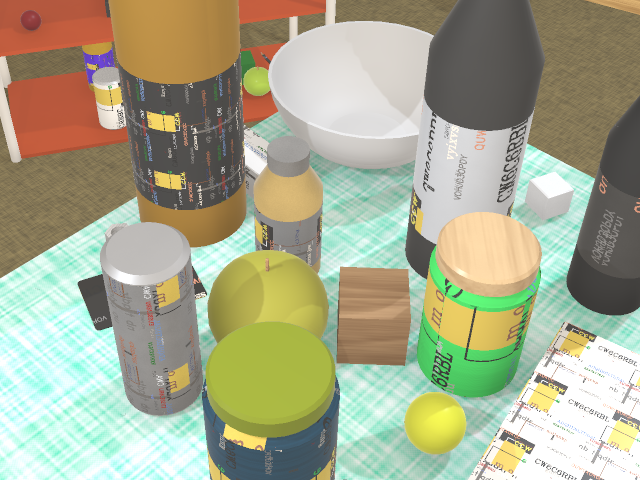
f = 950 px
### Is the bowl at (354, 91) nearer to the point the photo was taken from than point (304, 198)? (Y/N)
N

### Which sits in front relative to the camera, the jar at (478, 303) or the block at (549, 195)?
jar

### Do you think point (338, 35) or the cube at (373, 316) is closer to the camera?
cube at (373, 316)

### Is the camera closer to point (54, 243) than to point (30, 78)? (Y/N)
Y

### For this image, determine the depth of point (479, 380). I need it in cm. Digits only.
63.3

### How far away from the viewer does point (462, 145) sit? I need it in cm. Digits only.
63.6

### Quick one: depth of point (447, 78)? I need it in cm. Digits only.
61.1

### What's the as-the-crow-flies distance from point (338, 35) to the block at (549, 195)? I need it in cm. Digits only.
25.1

